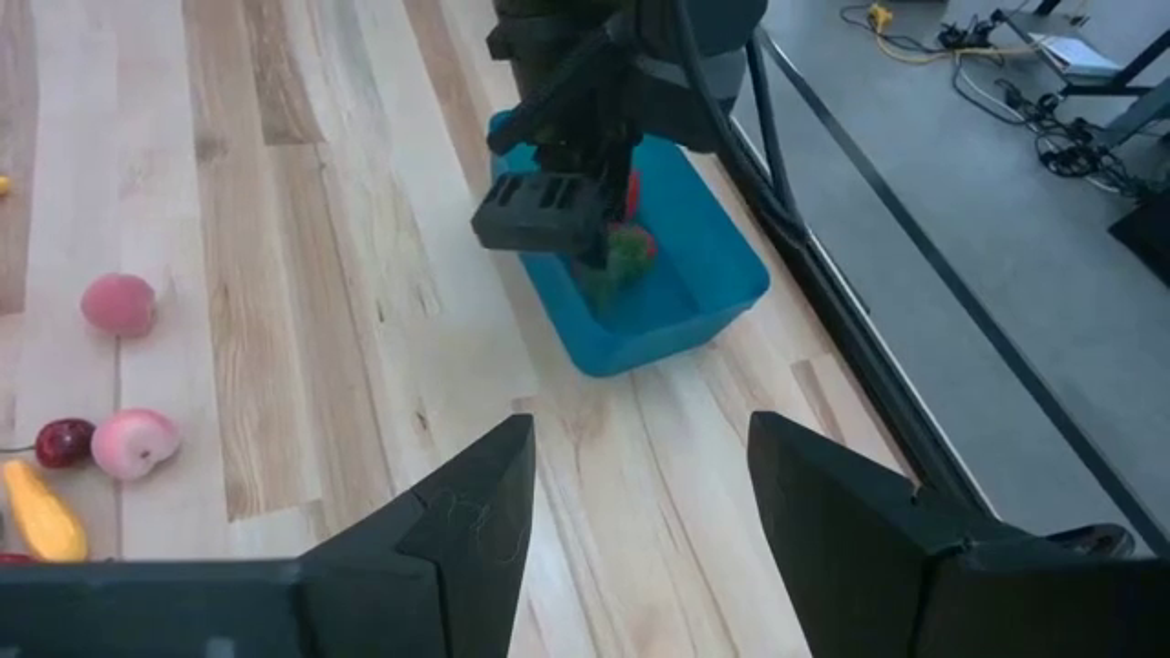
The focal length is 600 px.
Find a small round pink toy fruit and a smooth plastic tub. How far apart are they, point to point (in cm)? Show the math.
Small round pink toy fruit: at (136, 437), depth ≈ 27.7 cm
Smooth plastic tub: at (704, 284), depth ≈ 41.8 cm
Difference across the image ≈ 30.6 cm
Depth difference = 41.8 - 27.7 = 14.1 cm
Distance = √(difference across the image² + depth difference²) = √(30.6² + 14.1²) = 33.7 cm
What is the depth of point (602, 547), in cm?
32.5
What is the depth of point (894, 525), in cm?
6.4
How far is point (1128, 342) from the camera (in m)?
1.831
